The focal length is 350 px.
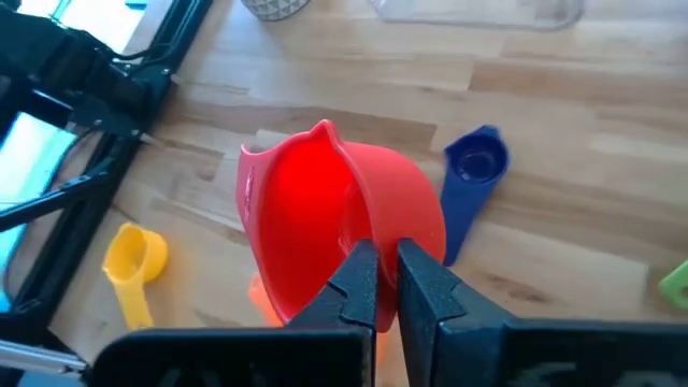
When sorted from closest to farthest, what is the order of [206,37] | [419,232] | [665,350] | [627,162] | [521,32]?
1. [665,350]
2. [419,232]
3. [627,162]
4. [521,32]
5. [206,37]

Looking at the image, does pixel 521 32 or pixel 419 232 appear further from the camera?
pixel 521 32

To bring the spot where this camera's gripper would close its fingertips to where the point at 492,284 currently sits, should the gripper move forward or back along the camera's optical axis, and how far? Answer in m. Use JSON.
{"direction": "forward", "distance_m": 0.194}

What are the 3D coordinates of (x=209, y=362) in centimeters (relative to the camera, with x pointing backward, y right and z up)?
(-3.5, -1.4, -1.7)

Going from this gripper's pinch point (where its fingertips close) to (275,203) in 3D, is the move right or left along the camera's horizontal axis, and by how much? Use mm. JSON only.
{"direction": "left", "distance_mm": 44}

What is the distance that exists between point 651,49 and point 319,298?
0.40 metres

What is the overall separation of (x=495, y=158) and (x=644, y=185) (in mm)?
117

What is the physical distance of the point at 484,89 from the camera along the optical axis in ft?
1.19

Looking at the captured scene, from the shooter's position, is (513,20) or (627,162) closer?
(627,162)

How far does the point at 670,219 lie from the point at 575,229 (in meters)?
0.07

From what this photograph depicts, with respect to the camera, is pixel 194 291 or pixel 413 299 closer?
pixel 413 299

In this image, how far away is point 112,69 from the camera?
496 mm

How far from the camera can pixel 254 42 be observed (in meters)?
0.53

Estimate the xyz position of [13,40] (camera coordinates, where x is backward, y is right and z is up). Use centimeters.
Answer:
(-41.2, -40.1, 18.4)

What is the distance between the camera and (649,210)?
277 mm

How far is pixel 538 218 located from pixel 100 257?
22.57 inches

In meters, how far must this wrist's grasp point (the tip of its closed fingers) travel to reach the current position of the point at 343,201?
0.06

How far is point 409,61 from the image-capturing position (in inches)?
16.08

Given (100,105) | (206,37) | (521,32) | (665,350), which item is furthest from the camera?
(206,37)

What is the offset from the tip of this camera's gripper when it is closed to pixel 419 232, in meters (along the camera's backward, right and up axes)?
(-0.013, 0.014, 0.005)

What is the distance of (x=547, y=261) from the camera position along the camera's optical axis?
293 millimetres

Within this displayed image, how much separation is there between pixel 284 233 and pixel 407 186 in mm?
62

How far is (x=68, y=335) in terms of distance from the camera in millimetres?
482

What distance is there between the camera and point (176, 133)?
52.7 cm

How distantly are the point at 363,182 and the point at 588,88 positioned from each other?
0.32 meters

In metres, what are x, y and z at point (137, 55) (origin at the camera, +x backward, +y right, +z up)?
(-0.541, -0.335, 0.219)

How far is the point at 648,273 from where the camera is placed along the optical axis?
0.27m
